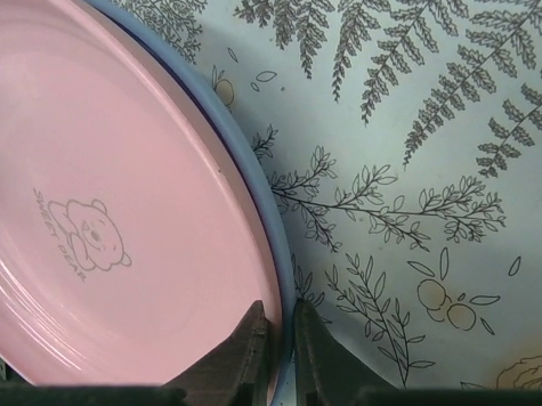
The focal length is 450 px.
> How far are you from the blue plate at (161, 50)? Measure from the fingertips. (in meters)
Around 0.085 m
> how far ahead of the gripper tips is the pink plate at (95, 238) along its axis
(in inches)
Around 1.6 in
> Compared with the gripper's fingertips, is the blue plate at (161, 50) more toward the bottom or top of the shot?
Top
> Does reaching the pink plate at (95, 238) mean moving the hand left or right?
Left
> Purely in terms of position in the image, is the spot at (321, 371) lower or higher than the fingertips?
Lower
